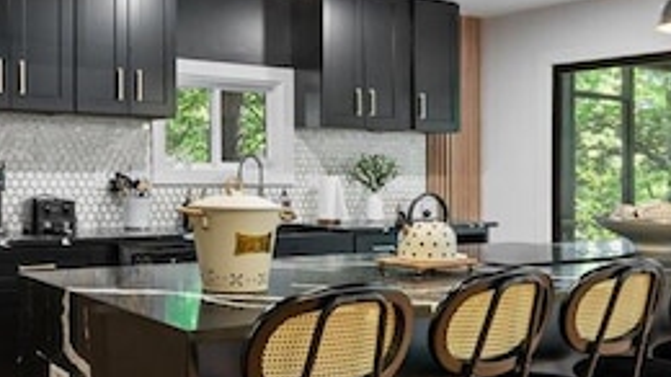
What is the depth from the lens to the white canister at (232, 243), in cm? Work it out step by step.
Opposite edges: (232, 191), (232, 294)
True size across the view ≈ 27.1 cm
Apparent size = 294 − 191 = 103 px
Focal length ≈ 870 px
Depth = focal length × true size ÷ apparent size = 870 × 27.1 ÷ 103 = 228.9 cm
